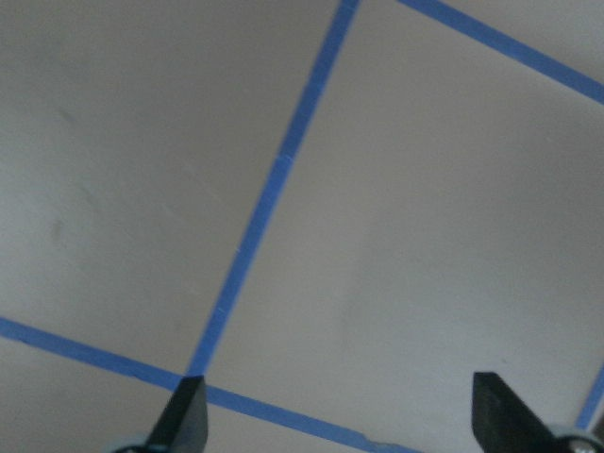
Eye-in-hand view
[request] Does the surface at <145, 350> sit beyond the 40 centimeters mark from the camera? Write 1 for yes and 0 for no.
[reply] 0
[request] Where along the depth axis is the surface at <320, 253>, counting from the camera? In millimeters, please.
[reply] about 243 millimeters
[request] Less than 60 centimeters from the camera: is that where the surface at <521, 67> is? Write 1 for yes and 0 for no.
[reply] 1
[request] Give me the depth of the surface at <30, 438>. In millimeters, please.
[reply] about 237 millimeters
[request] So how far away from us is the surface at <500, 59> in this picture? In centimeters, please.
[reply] about 24.2 centimeters
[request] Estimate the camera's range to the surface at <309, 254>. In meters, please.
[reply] about 0.242 meters
